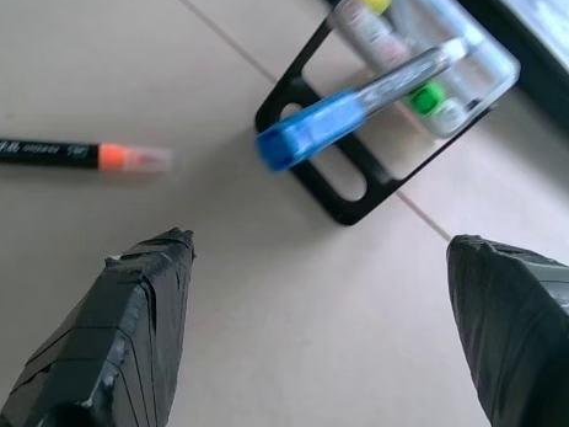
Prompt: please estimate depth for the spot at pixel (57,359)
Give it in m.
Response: Roughly 0.060 m

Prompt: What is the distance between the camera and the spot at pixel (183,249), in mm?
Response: Roughly 99 mm

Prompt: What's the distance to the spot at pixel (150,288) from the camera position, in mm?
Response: Roughly 74 mm

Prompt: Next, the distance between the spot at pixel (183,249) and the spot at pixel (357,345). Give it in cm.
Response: Roughly 16.7 cm

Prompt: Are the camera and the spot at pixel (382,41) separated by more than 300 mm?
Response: No

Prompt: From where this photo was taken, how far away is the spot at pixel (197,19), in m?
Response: Roughly 0.296 m

